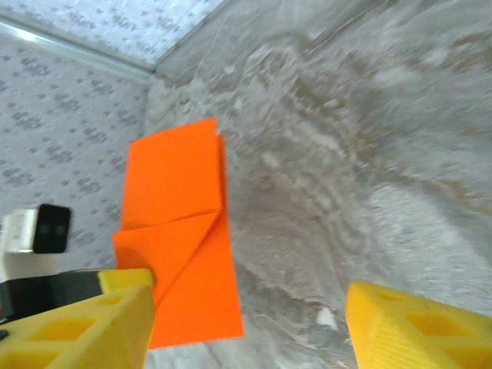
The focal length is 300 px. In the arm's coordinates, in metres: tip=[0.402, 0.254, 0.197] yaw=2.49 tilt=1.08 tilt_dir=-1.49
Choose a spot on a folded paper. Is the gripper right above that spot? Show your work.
Folded paper: at (181, 238)
Going straight down, the gripper lands at: (458, 279)
Gap right in the picture ≈ -0.149 m
Gap up in the picture ≈ 0.034 m
Picture right, in the arm's axes = (cos(yaw), sin(yaw)) = (cos(2.49), sin(2.49)) = (-0.795, 0.606)
Picture up, in the arm's axes = (-sin(yaw), cos(yaw)) = (-0.606, -0.795)
Move = gap right × picture right + gap up × picture up = -0.149 × (-0.795, 0.606) + 0.034 × (-0.606, -0.795) = (0.098, -0.117) m
New position = tip + move = (0.402, 0.254) + (0.098, -0.117) = (0.500, 0.137) m
Length of the move = √(0.098² + (-0.117)²) = 0.153 m
Lined up (within 0.02 m)? 0.153 ≥ 0.02, so no
